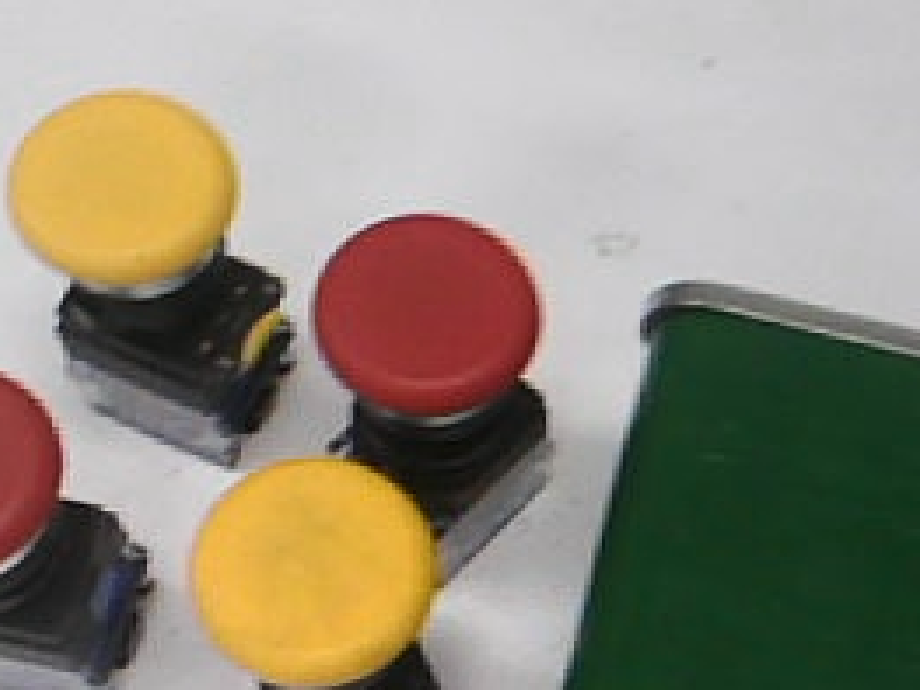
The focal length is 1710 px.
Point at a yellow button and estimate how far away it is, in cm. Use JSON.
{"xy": [120, 183], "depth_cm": 29.2}
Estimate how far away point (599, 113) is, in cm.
39.0
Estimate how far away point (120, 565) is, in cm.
31.4
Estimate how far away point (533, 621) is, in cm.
33.9
